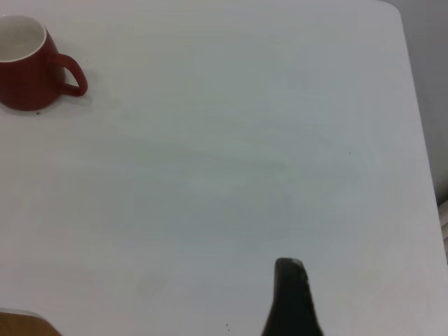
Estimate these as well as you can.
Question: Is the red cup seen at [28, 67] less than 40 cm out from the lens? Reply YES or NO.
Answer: NO

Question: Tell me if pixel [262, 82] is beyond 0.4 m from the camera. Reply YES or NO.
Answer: YES

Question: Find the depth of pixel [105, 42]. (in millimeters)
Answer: 625

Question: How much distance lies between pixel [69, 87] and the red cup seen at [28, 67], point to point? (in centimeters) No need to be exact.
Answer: 8

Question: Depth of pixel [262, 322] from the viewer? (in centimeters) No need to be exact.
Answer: 45

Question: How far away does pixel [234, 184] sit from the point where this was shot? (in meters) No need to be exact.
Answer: 0.53

